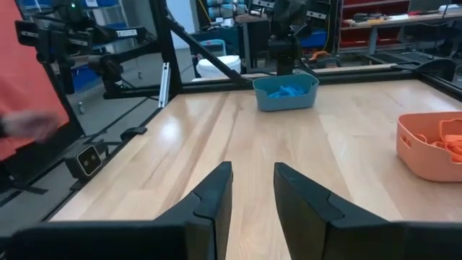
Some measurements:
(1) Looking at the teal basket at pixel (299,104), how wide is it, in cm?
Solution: 14 centimetres
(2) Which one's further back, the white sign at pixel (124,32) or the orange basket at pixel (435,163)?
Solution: The white sign
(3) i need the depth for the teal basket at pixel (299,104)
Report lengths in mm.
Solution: 560 millimetres
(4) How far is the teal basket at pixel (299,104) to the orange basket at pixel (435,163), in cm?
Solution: 30 centimetres
